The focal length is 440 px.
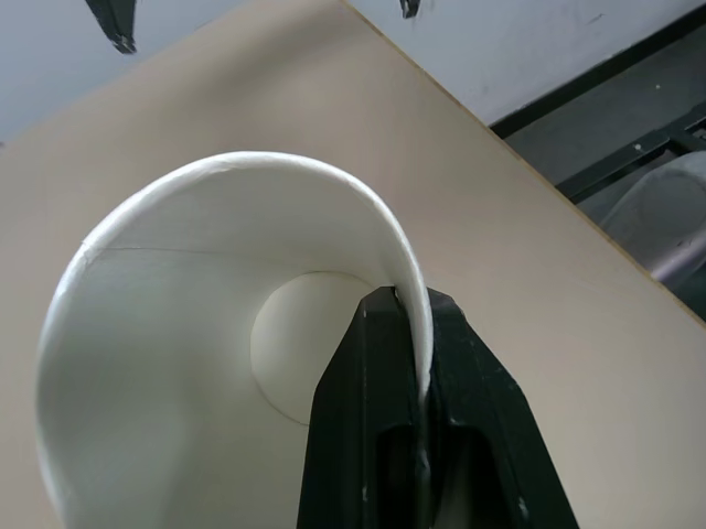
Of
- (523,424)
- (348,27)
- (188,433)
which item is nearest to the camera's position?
(523,424)

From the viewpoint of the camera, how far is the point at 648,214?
391 millimetres

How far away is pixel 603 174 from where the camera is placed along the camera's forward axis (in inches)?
33.50

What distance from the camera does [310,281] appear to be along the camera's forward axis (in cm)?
13.1

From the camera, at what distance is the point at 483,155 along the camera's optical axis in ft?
1.05

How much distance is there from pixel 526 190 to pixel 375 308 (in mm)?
262

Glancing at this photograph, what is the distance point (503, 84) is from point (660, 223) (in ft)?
2.17

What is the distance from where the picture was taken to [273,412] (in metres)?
0.12

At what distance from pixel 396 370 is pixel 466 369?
0.01 metres

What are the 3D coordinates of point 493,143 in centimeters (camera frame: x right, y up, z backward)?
(10.4, 9.3, -32.3)

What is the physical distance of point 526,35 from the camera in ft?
2.83

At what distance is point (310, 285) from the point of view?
0.430ft

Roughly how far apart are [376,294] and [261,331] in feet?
0.22

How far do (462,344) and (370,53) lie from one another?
393 millimetres

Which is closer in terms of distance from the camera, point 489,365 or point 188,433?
point 489,365

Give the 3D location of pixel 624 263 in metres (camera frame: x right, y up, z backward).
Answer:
(0.164, 0.002, -0.261)

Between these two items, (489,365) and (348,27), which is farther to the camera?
(348,27)

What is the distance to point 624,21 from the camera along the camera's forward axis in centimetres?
93.5

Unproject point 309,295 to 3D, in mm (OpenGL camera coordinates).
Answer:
(-13, -9, -131)

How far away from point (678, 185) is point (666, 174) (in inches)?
0.54

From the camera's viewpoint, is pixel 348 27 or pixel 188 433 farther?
pixel 348 27

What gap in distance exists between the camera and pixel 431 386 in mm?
63

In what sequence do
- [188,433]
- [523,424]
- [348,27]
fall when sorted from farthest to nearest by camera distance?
[348,27]
[188,433]
[523,424]
